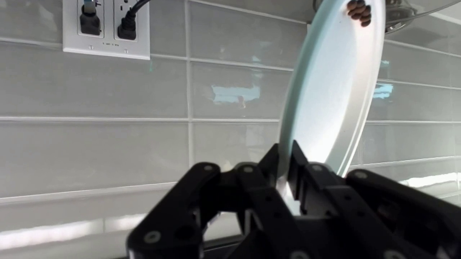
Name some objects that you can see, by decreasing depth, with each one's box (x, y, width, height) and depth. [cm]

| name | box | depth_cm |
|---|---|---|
| white electrical outlet | [63, 0, 87, 60] | 39.5 |
| black power plug | [117, 11, 19, 29] | 38.4 |
| black power plug | [80, 5, 20, 31] | 35.5 |

